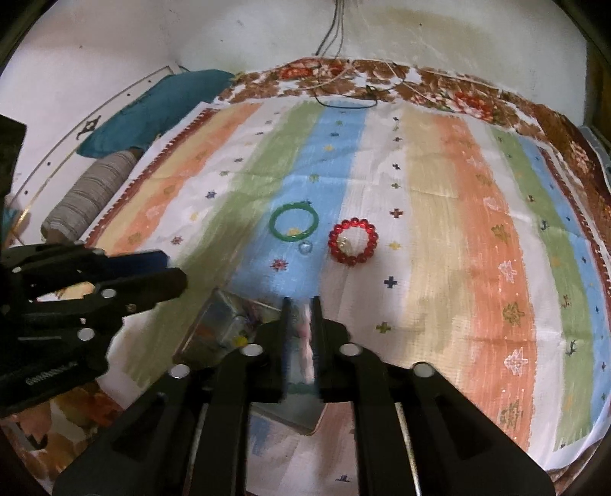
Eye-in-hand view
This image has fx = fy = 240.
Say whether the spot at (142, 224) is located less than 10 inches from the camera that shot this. no
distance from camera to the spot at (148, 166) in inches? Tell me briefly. The camera is separated from the spot at (148, 166) by 22.3 inches.
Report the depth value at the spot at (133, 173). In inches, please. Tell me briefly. Along the camera's viewing axis, the spot at (133, 173) is 21.7 inches out.
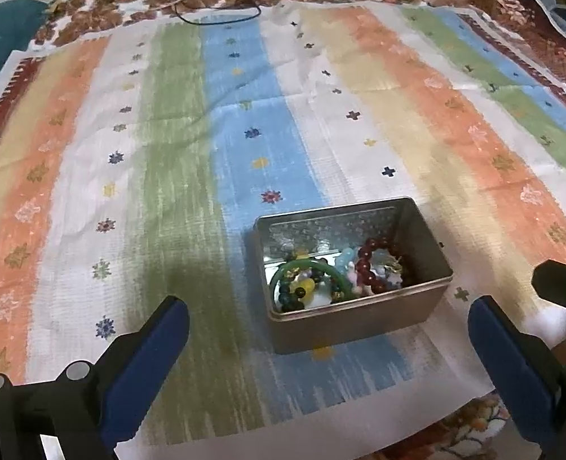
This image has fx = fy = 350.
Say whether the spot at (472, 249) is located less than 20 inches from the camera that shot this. yes
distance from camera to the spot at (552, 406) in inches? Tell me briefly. The camera is separated from the spot at (552, 406) by 2.1 inches.
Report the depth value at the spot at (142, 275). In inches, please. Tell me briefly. Along the camera's viewing axis, the spot at (142, 275) is 12.4 inches out.
